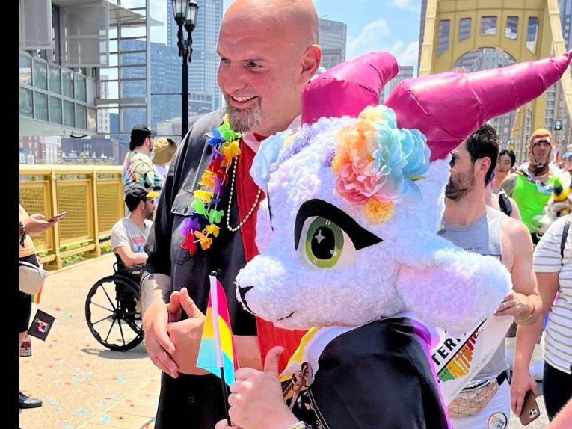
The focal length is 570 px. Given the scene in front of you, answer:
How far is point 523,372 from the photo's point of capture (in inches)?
95.1

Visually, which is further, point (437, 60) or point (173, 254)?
point (437, 60)

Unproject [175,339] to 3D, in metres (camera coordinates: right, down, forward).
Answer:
(-0.29, 0.33, 1.52)

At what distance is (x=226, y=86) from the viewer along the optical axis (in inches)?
63.5

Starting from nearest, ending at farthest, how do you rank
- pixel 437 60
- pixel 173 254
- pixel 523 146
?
pixel 173 254, pixel 523 146, pixel 437 60

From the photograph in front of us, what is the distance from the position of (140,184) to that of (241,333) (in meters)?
4.63

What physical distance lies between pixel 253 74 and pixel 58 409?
3172mm

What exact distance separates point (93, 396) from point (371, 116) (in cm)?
373

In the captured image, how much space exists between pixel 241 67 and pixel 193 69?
13918 mm

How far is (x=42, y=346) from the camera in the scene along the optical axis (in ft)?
17.0

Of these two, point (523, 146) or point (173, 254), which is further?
point (523, 146)

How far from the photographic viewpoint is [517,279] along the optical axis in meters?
2.37

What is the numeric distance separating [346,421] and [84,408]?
3.38 m

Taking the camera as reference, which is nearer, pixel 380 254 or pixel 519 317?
pixel 380 254

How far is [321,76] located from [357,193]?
0.36 meters

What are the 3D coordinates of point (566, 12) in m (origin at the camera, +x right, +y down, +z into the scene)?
(38.51, -27.82, 75.68)

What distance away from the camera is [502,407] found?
2.22m

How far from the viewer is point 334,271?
107 centimetres

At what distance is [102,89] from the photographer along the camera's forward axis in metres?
22.9

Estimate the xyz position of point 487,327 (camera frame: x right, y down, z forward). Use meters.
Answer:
(0.76, 0.43, 2.11)

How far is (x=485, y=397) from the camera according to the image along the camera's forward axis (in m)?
2.20

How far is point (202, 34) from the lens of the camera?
13786 millimetres

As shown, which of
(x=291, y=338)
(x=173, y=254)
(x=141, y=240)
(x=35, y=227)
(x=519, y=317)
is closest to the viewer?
(x=291, y=338)
